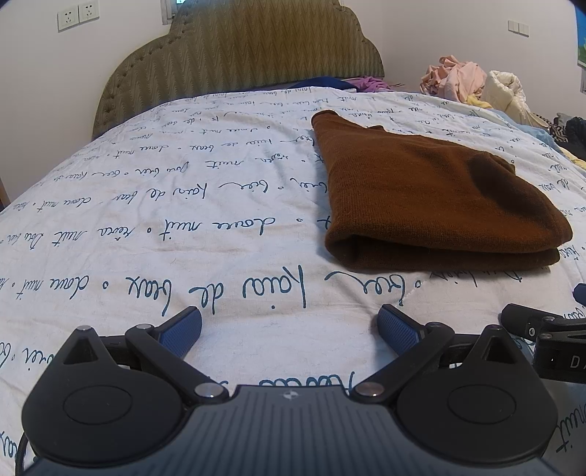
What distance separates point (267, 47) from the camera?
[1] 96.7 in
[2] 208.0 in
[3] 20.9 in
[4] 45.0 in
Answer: 4
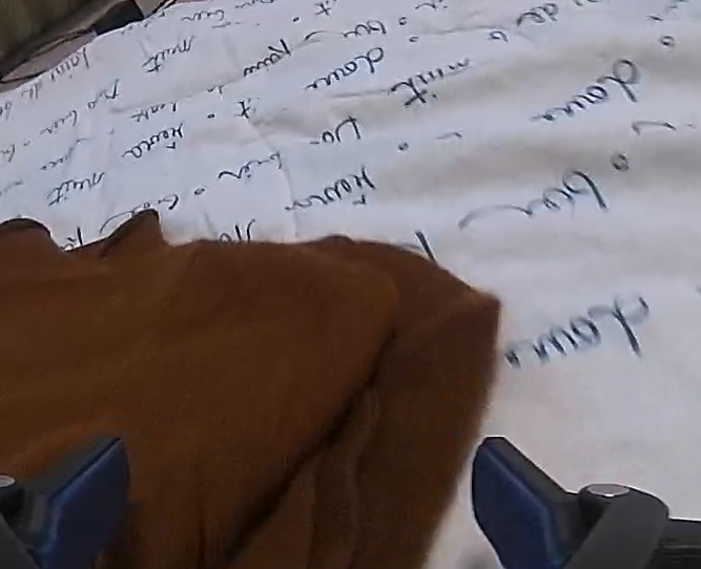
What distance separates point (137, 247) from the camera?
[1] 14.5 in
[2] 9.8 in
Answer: 1
